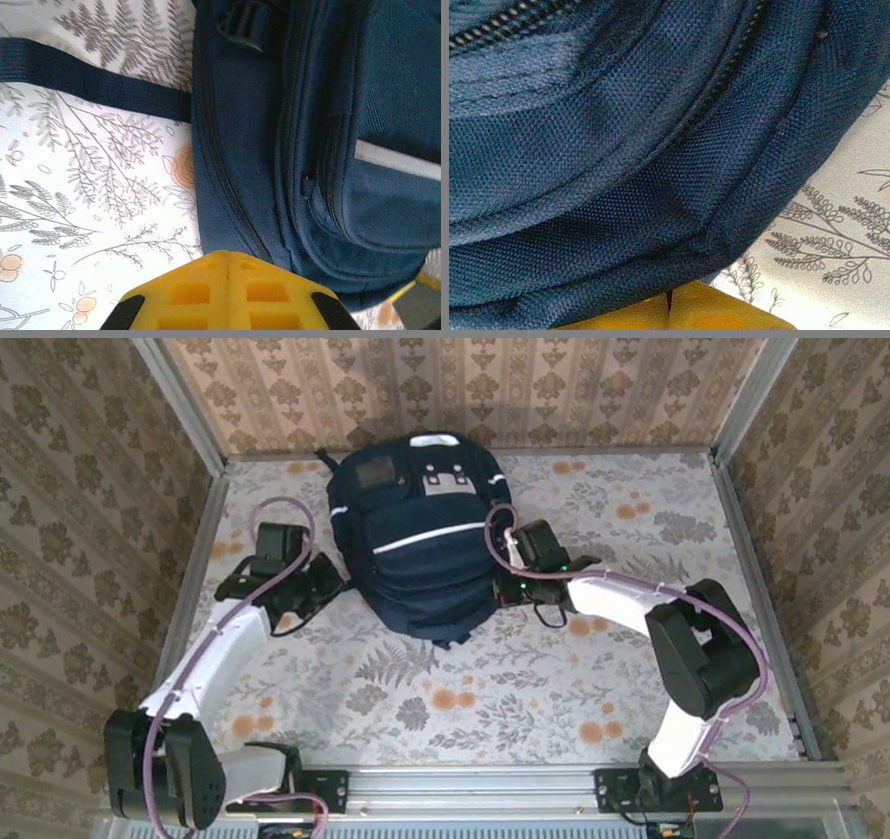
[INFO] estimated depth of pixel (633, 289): 7 centimeters.
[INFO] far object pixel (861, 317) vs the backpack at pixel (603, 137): Pixel (861, 317).
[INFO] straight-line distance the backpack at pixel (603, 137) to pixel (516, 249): 3 centimeters.
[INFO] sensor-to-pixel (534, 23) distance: 6 centimeters.
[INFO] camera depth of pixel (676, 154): 9 centimeters.
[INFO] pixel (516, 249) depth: 7 centimeters.
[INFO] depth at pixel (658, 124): 8 centimeters.
